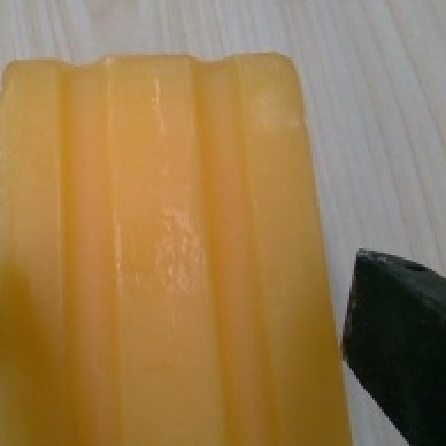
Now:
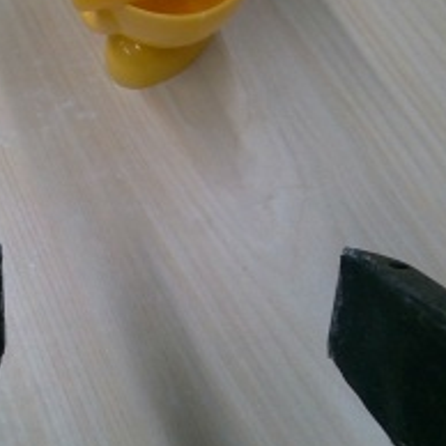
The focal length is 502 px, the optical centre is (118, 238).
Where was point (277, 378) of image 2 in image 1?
out of view
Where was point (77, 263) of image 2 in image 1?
out of view
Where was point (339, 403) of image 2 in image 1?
out of view
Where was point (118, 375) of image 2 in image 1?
out of view
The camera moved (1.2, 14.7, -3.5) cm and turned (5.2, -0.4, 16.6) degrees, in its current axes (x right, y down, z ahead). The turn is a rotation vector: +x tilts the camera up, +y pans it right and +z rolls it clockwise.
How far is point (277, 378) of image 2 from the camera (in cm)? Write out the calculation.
In image 1: out of view, so can't triangulate
Estimated depth ≈ 16.7 cm
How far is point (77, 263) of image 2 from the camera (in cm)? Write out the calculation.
In image 1: out of view, so can't triangulate
Estimated depth ≈ 18.5 cm
